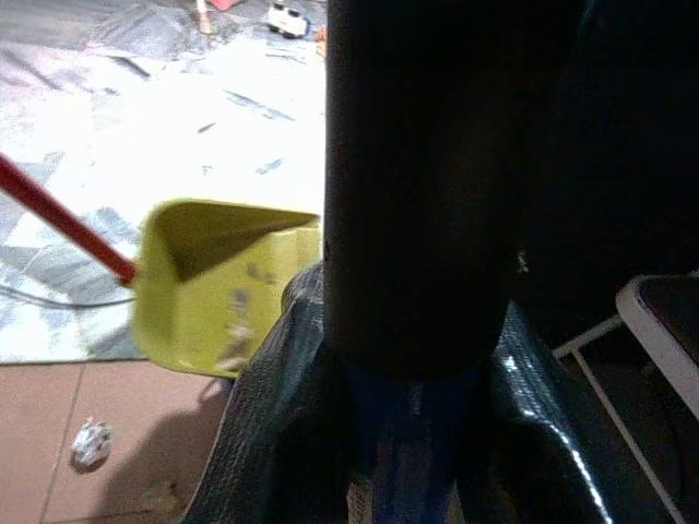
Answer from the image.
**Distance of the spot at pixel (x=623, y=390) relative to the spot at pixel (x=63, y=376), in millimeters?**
1078 millimeters

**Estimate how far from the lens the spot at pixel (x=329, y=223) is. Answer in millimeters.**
58 millimeters

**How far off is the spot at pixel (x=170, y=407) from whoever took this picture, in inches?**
33.5 inches

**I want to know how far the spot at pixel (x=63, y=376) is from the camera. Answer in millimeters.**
850 millimeters

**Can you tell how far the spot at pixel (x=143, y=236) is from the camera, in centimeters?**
50.4 centimeters

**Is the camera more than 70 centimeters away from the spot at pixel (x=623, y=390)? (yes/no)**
yes

